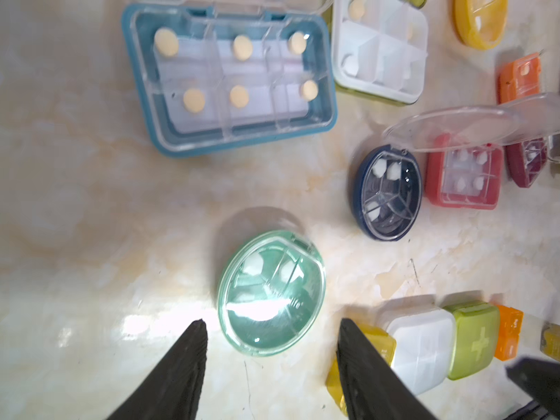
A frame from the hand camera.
Compute the depth of the blue rectangular pillbox at (230,76) in camera coordinates. Looks like 5.0 inches.
How far is the blue rectangular pillbox at (230,76) away from the round green pillbox at (271,293)? 4.9 inches
Quick one: depth of pixel (221,62)? Looks like 4.9 inches.
pixel (345,84) further from lens than pixel (513,401)
(yes/no) No
